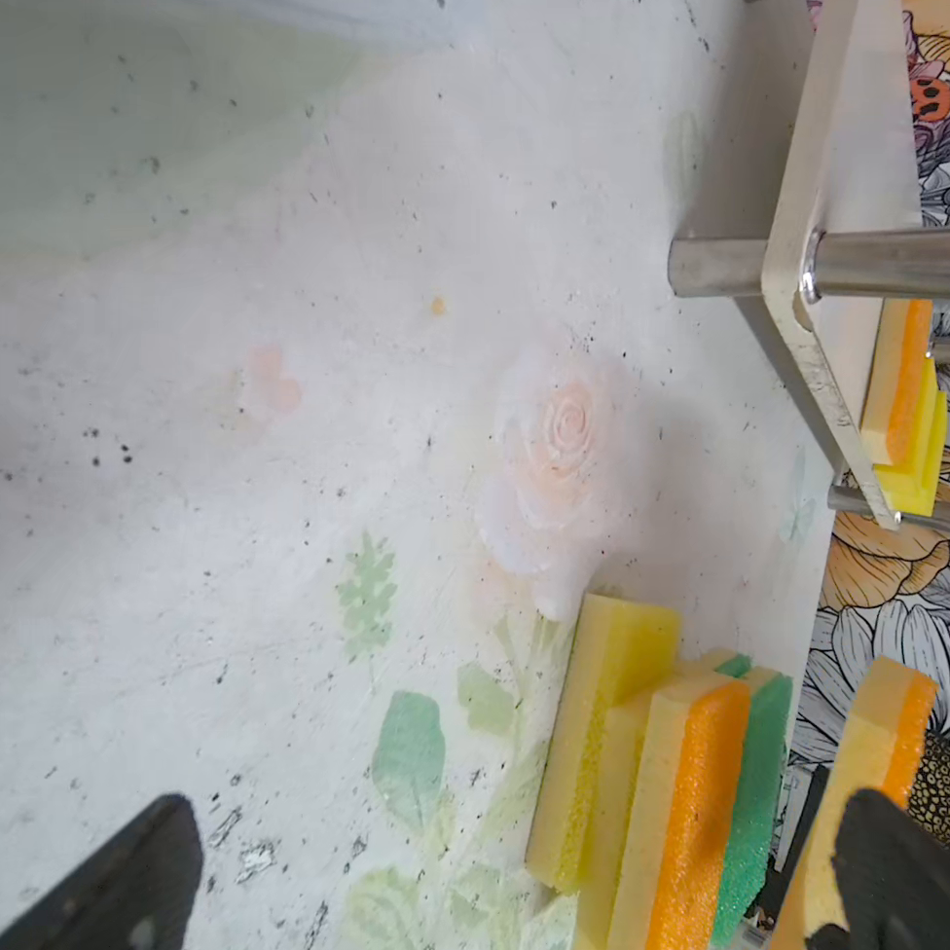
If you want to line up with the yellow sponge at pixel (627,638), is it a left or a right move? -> right
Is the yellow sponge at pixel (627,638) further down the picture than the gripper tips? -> no
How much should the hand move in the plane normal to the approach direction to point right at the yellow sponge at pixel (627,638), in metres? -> 0.044 right, then 0.104 down
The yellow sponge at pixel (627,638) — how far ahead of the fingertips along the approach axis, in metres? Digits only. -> 0.160
